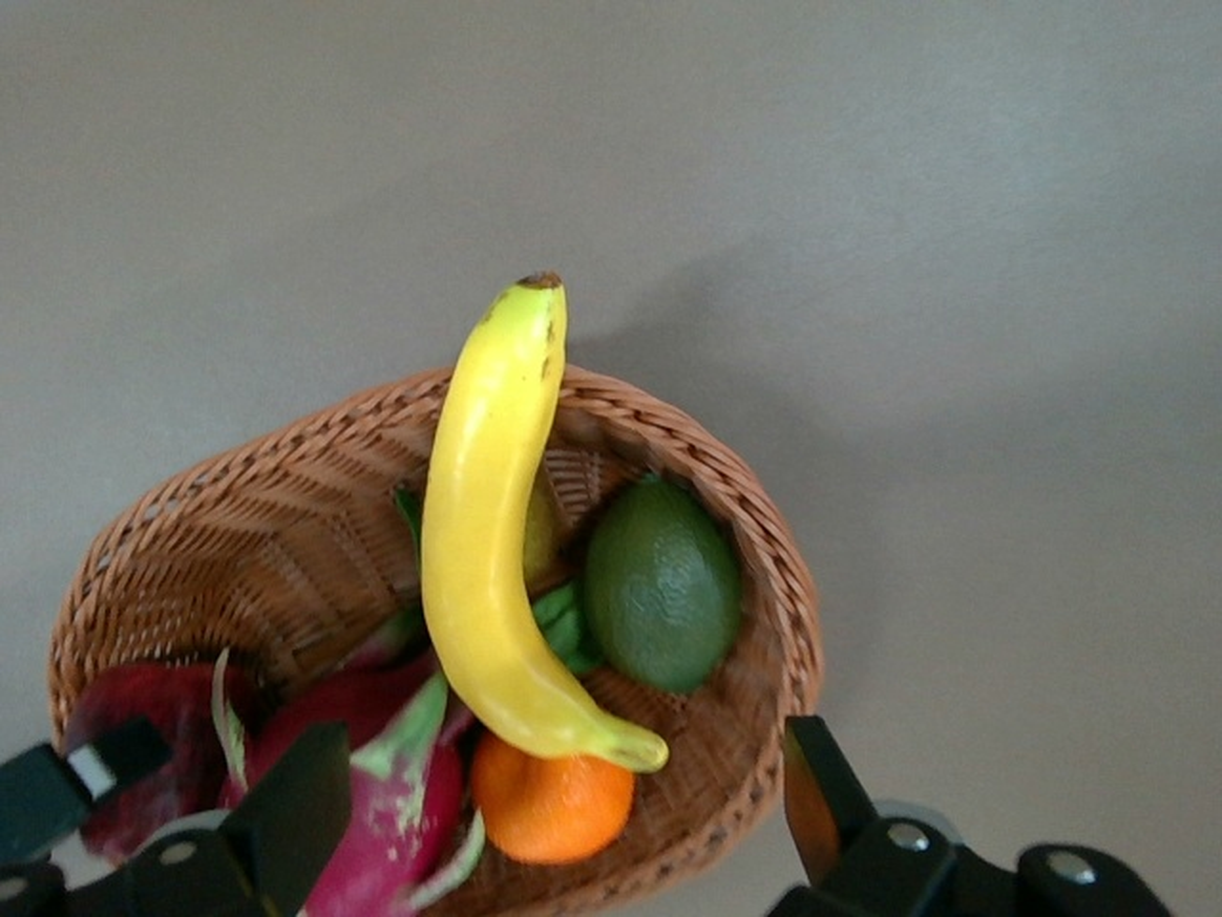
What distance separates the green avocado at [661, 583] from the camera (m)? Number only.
0.284
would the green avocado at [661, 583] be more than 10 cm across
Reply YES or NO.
NO
